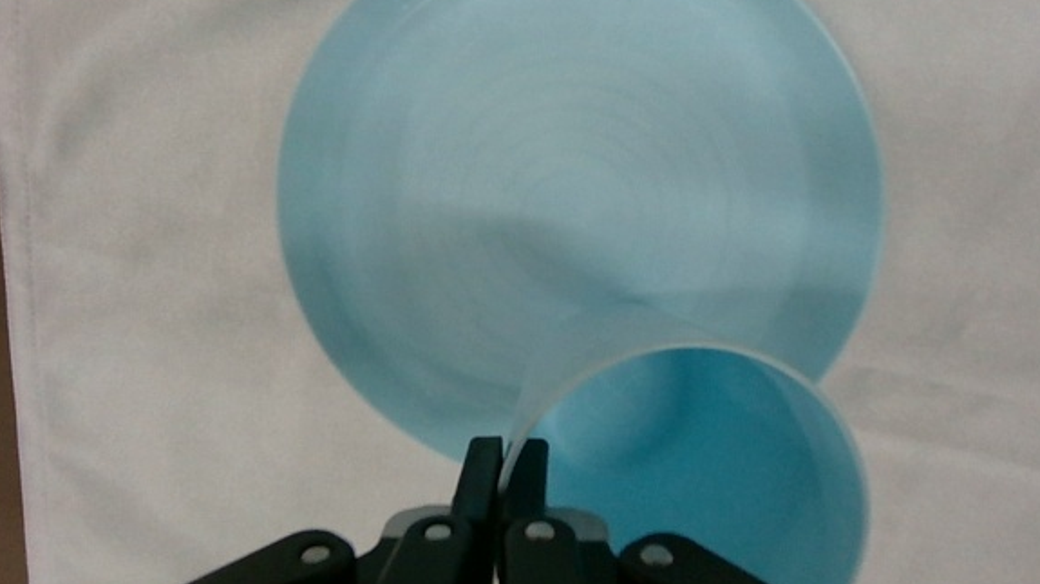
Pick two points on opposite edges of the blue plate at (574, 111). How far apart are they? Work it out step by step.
Physical size ≈ 18.4 cm
Opposite edges: (281, 230), (862, 103)
Size in the image = √((862 - 281)² + (230 - 103)²) = 595 px
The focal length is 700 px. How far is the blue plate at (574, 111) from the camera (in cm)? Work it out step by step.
Distance = focal length × physical size / size in the image = 700 × 18.4 / 595 = 21.6 cm
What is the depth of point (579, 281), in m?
0.23
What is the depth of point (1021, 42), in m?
0.20
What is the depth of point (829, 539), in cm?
16.4
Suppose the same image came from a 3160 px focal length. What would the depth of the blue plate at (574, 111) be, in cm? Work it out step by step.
Distance = focal length × physical size / size in the image = 3160 × 18.4 / 595 = 97.7 cm
